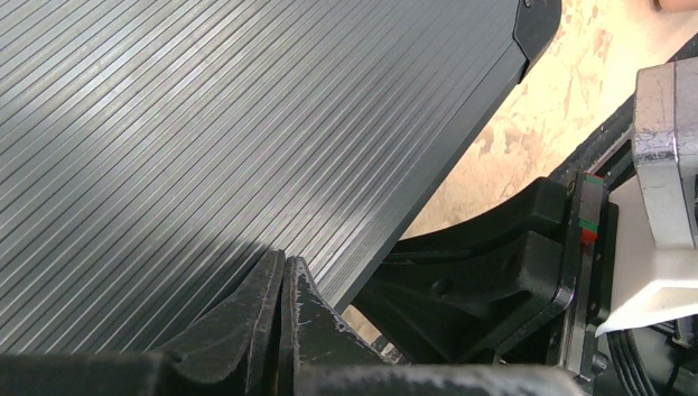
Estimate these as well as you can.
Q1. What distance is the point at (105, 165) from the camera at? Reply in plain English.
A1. Roughly 4.9 in.

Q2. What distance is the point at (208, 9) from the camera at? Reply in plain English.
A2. Roughly 5.4 in.

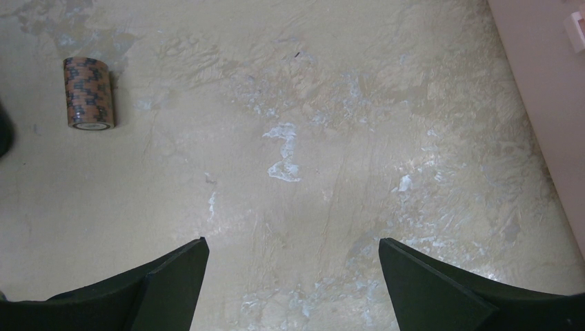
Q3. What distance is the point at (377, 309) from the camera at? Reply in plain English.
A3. Roughly 10.6 in.

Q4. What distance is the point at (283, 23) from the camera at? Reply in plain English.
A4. Roughly 12.0 in.

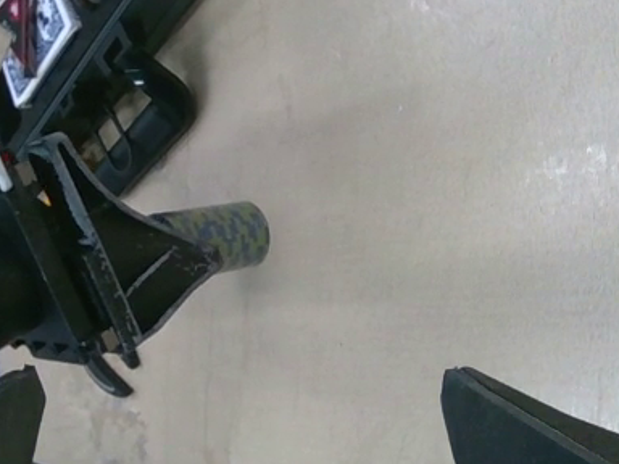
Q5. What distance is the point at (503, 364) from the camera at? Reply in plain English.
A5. Roughly 12.7 in.

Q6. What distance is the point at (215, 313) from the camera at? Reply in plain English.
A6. Roughly 17.7 in.

